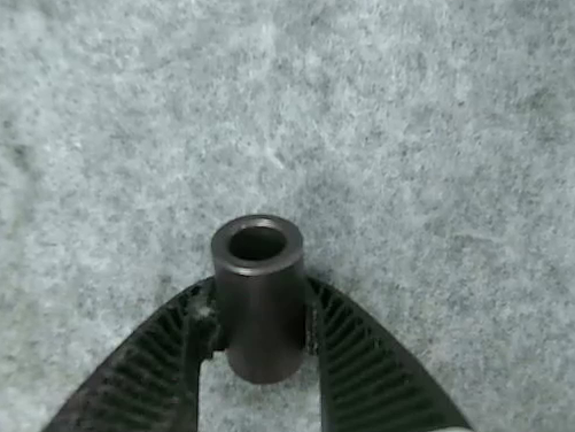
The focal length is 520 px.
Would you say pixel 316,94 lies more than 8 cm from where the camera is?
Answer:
yes
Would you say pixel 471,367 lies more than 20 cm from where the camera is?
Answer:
no
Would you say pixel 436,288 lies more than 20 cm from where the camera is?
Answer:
no
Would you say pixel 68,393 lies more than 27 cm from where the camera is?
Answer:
no
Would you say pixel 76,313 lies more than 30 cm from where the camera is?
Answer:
no
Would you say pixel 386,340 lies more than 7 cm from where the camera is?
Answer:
yes
